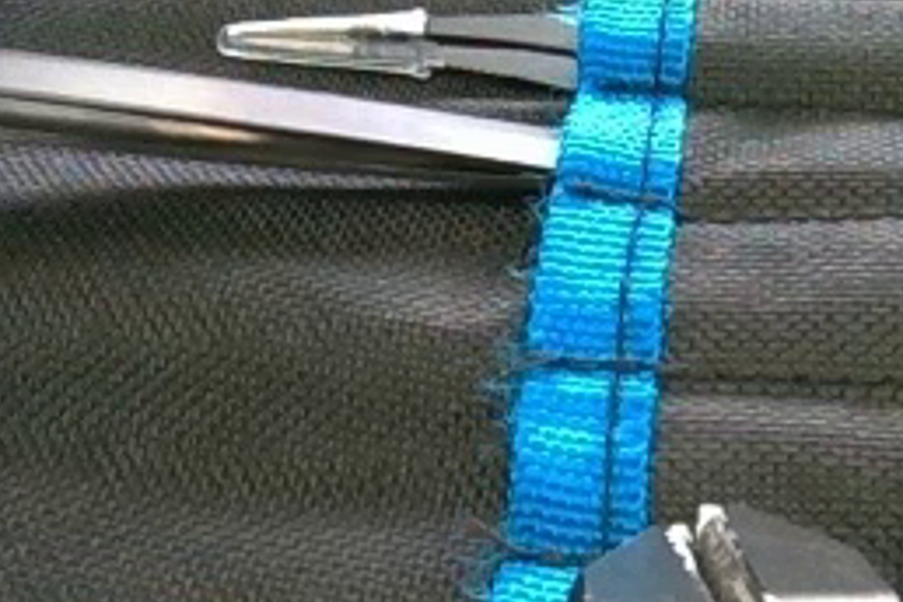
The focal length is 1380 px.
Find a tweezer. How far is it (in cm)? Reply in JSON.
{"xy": [411, 47], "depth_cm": 17.0}
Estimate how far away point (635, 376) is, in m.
0.133
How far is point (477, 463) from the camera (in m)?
0.133
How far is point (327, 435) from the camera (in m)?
0.136
